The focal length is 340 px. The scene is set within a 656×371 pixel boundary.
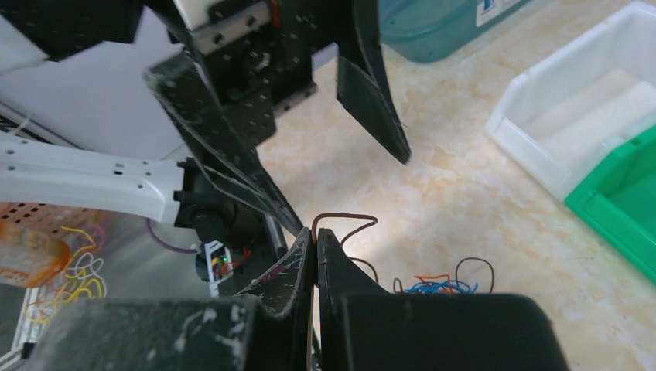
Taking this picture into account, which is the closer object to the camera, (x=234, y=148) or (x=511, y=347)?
(x=511, y=347)

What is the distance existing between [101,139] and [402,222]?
601 mm

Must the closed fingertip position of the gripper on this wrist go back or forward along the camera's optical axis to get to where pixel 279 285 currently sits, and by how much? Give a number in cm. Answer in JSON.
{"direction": "back", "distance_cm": 6.6}

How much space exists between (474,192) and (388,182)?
110 millimetres

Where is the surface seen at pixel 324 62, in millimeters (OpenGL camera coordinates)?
(-7, 243, -651)

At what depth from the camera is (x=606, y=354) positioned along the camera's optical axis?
0.28 m

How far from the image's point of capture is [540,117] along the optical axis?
39.8 centimetres

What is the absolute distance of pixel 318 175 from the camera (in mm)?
519

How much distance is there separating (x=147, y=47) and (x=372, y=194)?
458 millimetres

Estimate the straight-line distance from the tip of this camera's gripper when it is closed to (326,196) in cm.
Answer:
34.3

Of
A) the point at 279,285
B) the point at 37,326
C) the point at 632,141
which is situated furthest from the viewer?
the point at 37,326

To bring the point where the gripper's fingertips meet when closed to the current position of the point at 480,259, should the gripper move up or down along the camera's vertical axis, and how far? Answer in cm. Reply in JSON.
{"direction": "down", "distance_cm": 5.7}

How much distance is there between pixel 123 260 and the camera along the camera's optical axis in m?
0.62

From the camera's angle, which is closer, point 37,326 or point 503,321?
point 503,321

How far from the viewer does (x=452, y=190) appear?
0.41 metres

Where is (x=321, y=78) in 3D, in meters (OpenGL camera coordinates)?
(-0.013, 0.206, -0.630)

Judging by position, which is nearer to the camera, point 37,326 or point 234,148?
point 234,148

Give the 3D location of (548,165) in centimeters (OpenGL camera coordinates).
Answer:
(22.1, 2.2, -33.3)

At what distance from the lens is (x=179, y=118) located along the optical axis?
156 millimetres

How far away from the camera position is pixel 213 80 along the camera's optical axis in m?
0.18

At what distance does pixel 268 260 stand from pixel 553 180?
35.9 cm

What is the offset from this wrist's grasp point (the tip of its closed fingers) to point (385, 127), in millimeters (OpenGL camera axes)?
(43, 61, -76)

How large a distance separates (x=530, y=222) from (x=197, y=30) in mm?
358

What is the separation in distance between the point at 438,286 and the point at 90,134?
0.67 metres

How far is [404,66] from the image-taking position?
54.9cm

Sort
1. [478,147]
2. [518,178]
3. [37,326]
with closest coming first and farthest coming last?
[518,178]
[478,147]
[37,326]

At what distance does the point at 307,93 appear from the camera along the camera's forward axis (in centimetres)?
24.6
